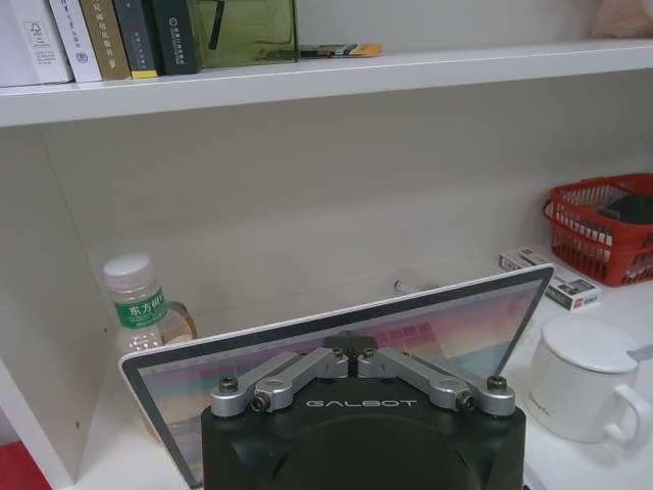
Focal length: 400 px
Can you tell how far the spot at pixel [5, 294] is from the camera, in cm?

32.7 cm

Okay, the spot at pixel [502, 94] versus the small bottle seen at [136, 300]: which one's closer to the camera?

the small bottle seen at [136, 300]

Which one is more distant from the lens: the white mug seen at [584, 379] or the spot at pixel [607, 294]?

the spot at pixel [607, 294]

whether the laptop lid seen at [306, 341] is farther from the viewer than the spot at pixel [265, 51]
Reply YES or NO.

NO

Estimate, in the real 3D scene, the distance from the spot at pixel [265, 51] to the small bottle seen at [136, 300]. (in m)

0.251 m

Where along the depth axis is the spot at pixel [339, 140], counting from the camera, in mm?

557 mm

